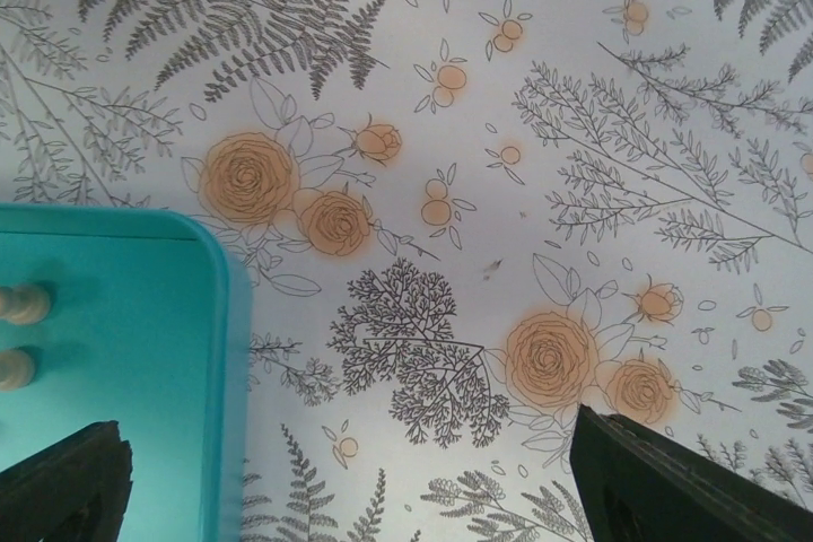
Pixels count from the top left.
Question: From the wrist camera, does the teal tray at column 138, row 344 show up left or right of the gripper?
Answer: left

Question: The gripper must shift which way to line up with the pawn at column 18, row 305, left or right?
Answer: left

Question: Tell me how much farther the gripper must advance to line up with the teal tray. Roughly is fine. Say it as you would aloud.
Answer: three inches

